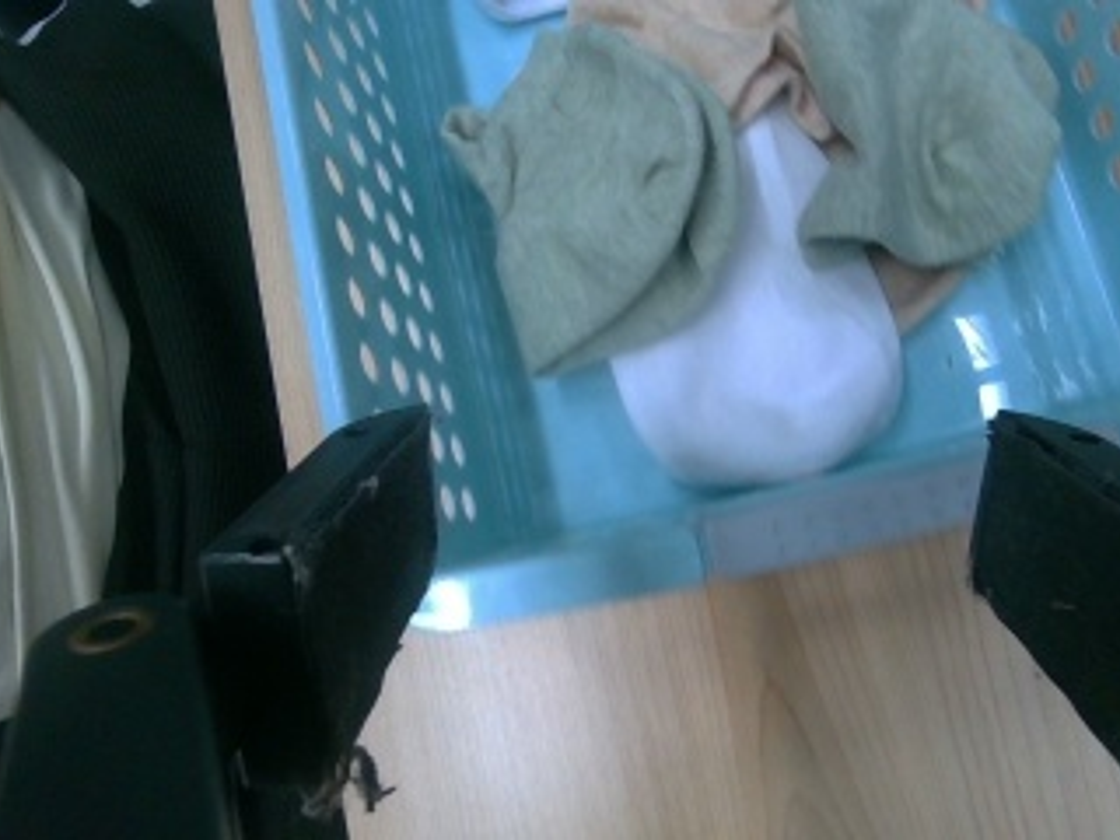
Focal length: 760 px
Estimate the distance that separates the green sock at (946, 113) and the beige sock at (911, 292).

About 4.7 centimeters

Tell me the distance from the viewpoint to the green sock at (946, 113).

About 19.9 centimeters

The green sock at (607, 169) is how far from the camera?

About 19.6 centimeters

